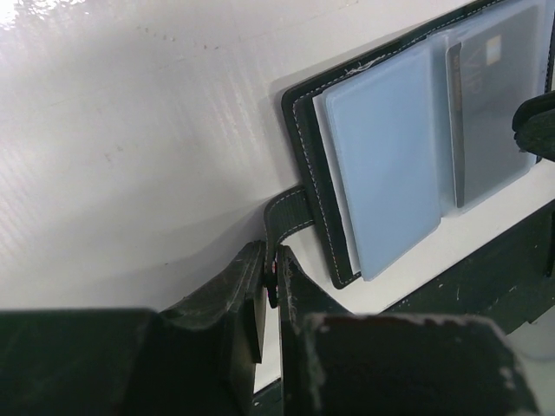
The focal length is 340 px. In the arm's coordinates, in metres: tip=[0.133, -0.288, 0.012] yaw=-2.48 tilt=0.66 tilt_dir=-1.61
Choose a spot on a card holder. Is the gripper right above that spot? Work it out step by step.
Card holder: pixel (401, 134)
Going straight down, the gripper lands at: (266, 243)
Gap right in the picture ≈ 0.060 m
Gap up in the picture ≈ 0.046 m
Picture right, in the arm's axes = (cos(yaw), sin(yaw)) = (cos(-2.48), sin(-2.48)) = (-0.789, -0.614)
Picture up, in the arm's axes = (-sin(yaw), cos(yaw)) = (0.614, -0.789)
Move = gap right * picture right + gap up * picture up = 0.060 * (-0.789, -0.614) + 0.046 * (0.614, -0.789) = (-0.019, -0.073) m
Goal = tip + move = (0.133, -0.288) + (-0.019, -0.073) = (0.114, -0.361) m
Distance to move = sqrt((-0.019)^2 + (-0.073)^2) = 0.075 m
Lined up (within 0.02 m)? 0.075 >= 0.02, so no
